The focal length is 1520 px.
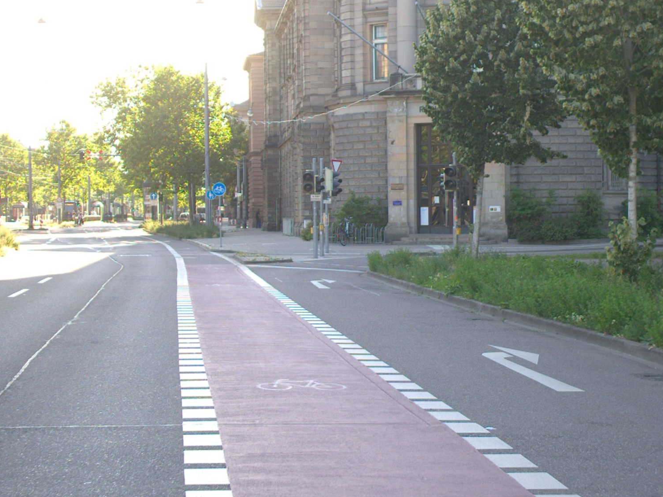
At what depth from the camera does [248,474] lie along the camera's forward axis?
8.74 m

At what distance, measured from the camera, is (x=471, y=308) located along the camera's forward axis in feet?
83.9

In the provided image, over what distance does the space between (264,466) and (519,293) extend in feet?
51.6

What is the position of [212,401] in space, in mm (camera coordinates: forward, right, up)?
(12196, -957, -1217)

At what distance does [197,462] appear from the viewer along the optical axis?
920 centimetres

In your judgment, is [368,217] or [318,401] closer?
[318,401]

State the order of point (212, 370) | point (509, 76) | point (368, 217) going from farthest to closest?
point (368, 217)
point (509, 76)
point (212, 370)

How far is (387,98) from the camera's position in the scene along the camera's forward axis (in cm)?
7146

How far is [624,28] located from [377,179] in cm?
4757

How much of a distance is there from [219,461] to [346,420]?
6.55 ft

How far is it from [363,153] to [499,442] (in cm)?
6273

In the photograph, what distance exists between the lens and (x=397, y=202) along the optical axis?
71.2m

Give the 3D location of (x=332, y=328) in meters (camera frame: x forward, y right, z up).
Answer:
(20.29, 0.02, -1.05)

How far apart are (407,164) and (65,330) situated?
166 feet

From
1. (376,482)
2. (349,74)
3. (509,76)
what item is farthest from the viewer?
(349,74)

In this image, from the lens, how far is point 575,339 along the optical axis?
19626 millimetres

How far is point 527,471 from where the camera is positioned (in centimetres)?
905

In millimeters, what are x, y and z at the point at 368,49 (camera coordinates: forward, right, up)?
(72700, 1760, 9454)

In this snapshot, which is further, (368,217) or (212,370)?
(368,217)

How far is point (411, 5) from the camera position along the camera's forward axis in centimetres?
7058

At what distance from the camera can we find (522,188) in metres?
67.5

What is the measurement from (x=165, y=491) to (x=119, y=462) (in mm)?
1065

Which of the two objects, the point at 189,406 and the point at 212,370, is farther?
the point at 212,370
